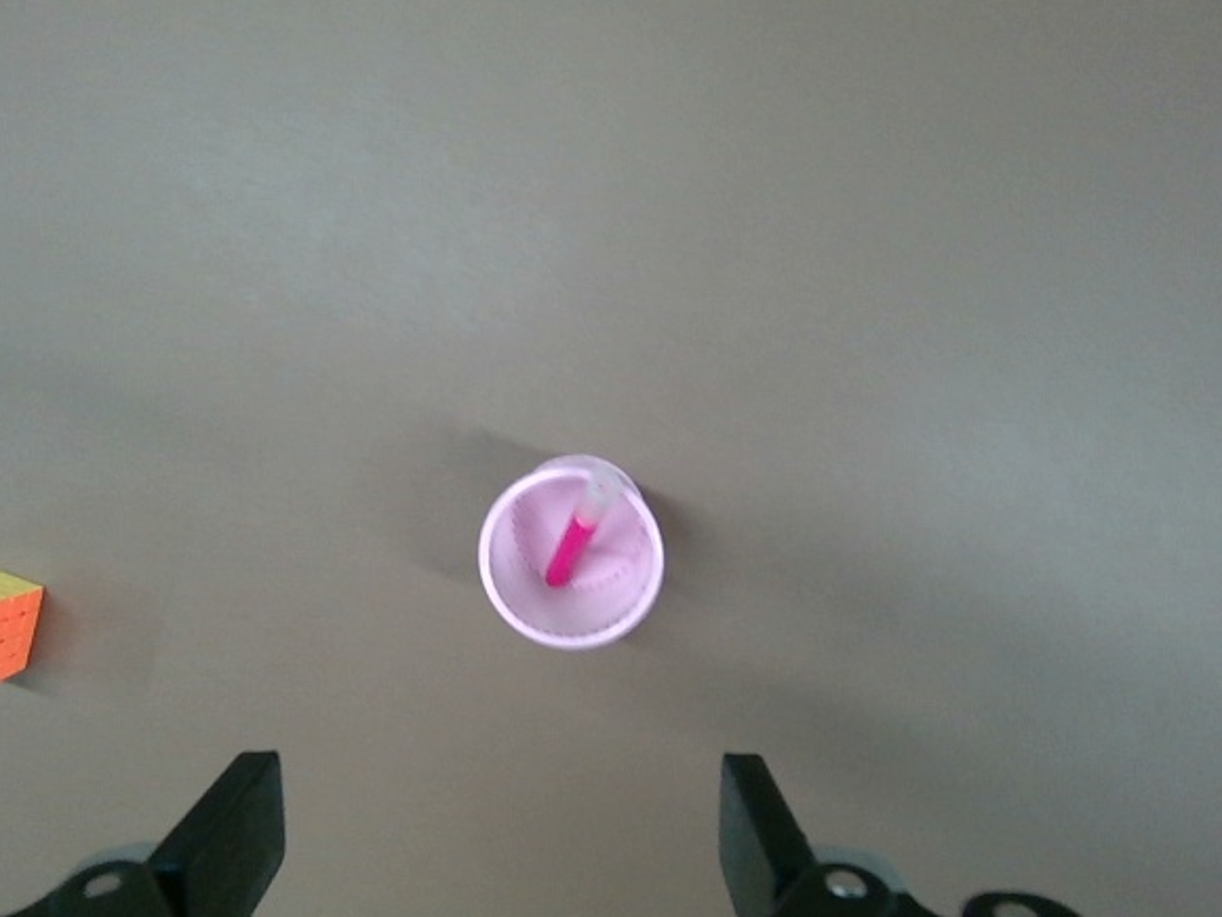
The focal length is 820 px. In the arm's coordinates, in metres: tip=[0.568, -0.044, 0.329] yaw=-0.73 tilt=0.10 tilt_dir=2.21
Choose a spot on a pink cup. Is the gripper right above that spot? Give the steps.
Pink cup: pixel (612, 593)
Spot straight below the gripper: (589, 567)
Error right in the picture ~ 0.014 m
Error up in the picture ~ -0.010 m
Picture right, in the arm's axes = (cos(yaw), sin(yaw)) = (cos(-0.73), sin(-0.73)) = (0.745, -0.667)
Picture up, in the arm's axes = (-sin(yaw), cos(yaw)) = (0.667, 0.745)
Move = error right * picture right + error up * picture up = 0.014 * (0.745, -0.667) + (-0.010) * (0.667, 0.745) = (0.004, -0.017) m
Goal = tip + move = (0.568, -0.044) + (0.004, -0.017) = (0.572, -0.061) m
Length of the move = sqrt(0.004**2 + (-0.017)**2) = 0.017 m
Lined up (within 0.02 m)? 0.017 < 0.02, so yes
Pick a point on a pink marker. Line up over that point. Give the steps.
Pink marker: pixel (601, 492)
Spot straight below the gripper: (589, 567)
Error right in the picture ~ 0.012 m
Error up in the picture ~ 0.051 m
Picture right, in the arm's axes = (cos(yaw), sin(yaw)) = (cos(-0.73), sin(-0.73)) = (0.745, -0.667)
Picture up, in the arm's axes = (-sin(yaw), cos(yaw)) = (0.667, 0.745)
Move = error right * picture right + error up * picture up = 0.012 * (0.745, -0.667) + 0.051 * (0.667, 0.745) = (0.043, 0.030) m
Goal = tip + move = (0.568, -0.044) + (0.043, 0.030) = (0.611, -0.014) m
Length of the move = sqrt(0.043**2 + 0.030**2) = 0.052 m
Lined up before moving (within 0.02 m)? 0.052 >= 0.02, so no
